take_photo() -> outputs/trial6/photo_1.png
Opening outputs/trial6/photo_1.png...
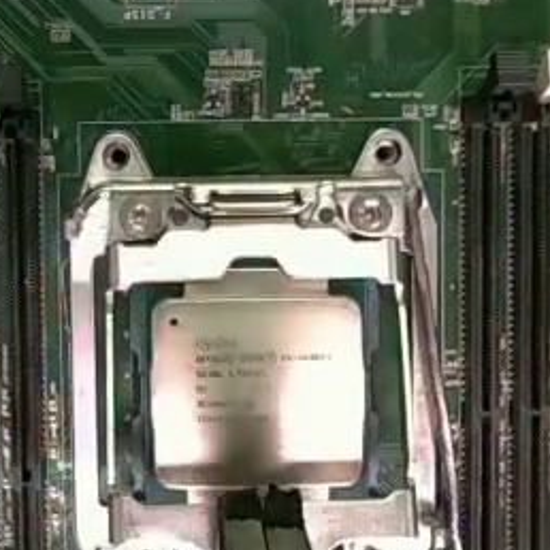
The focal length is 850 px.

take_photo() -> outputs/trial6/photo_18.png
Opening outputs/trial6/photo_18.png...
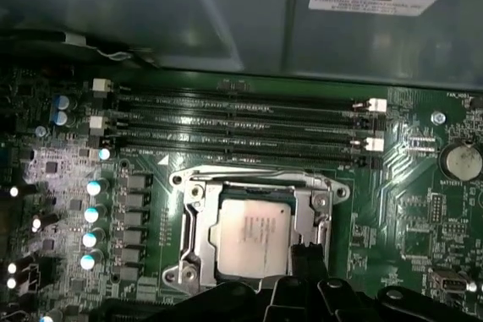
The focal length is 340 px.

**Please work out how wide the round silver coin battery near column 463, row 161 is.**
22 millimeters

